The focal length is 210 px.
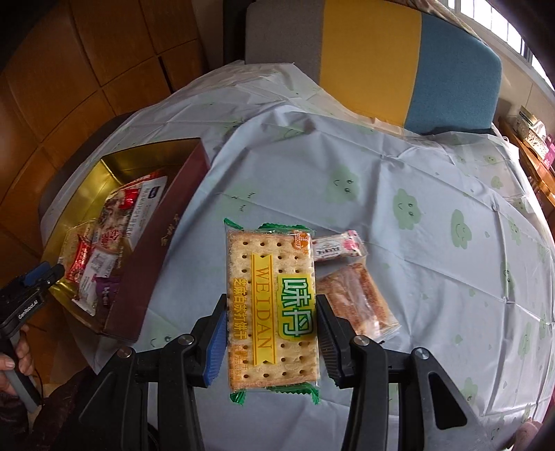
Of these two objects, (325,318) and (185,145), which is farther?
(185,145)

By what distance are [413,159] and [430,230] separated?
13.9 cm

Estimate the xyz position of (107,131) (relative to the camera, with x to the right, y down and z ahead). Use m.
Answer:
(-0.626, -0.419, 0.542)

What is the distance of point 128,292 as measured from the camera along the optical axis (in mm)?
167

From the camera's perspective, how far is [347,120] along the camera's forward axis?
587 mm

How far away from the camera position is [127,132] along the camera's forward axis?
0.462 m

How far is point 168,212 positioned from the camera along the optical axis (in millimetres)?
216

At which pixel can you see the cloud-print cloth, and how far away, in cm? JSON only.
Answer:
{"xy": [416, 180], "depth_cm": 25.8}

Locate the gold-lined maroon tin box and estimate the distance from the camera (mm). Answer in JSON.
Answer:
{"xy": [149, 264], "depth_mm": 198}

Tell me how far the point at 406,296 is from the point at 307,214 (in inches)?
5.70

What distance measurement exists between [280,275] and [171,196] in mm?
172

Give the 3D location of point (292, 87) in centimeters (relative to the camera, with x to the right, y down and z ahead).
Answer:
(6.5, -50.0, 55.5)

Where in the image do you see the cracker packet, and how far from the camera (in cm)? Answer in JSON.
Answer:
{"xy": [271, 305], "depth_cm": 10.1}

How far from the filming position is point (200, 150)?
25.6 cm

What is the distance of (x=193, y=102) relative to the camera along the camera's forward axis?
45.1cm

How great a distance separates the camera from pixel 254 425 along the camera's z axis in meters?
0.139

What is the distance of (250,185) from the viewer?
0.880 feet

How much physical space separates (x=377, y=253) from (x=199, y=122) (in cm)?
41.9

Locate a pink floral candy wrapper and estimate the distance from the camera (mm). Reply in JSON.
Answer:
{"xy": [338, 245], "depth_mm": 208}

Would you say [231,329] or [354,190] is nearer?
[231,329]

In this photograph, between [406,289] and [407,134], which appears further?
[407,134]
